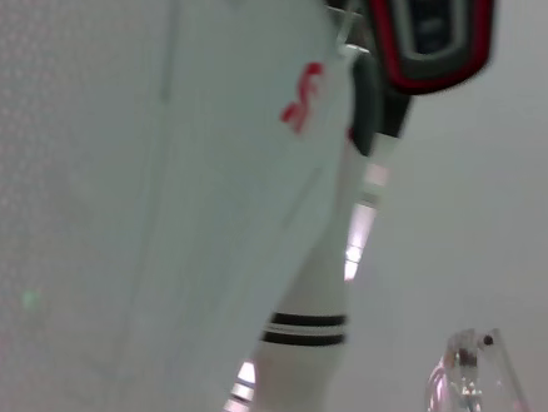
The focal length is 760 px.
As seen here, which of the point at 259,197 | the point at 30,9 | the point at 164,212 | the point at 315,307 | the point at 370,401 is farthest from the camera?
the point at 370,401

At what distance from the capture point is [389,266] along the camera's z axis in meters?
0.80

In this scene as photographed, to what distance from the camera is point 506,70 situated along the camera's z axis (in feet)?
2.67

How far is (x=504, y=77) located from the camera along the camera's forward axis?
81.2 centimetres

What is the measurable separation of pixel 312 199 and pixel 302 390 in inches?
7.19

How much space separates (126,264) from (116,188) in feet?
0.09

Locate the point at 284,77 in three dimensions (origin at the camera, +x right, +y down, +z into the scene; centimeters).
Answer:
(0.4, -4.3, 25.1)

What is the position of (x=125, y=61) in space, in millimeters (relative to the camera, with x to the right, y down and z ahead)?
(-35, -35, 183)

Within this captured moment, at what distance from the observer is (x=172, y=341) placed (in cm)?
25.2

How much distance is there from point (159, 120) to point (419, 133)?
659 millimetres

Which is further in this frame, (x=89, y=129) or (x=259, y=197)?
(x=259, y=197)

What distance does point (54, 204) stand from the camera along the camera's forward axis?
0.18 m

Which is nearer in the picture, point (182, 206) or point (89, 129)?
point (89, 129)

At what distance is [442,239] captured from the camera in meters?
0.79

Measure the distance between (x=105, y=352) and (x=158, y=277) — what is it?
0.03m

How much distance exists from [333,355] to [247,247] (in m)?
0.22

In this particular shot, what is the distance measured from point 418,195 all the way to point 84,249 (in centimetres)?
65.0

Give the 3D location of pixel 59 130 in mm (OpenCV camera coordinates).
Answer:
(-48, -17, 173)

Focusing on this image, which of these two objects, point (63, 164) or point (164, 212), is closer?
point (63, 164)

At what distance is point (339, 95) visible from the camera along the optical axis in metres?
0.32

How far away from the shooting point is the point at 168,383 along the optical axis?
0.859 ft

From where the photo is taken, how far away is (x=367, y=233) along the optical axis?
822 millimetres

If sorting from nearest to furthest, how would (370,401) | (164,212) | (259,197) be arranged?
(164,212) < (259,197) < (370,401)
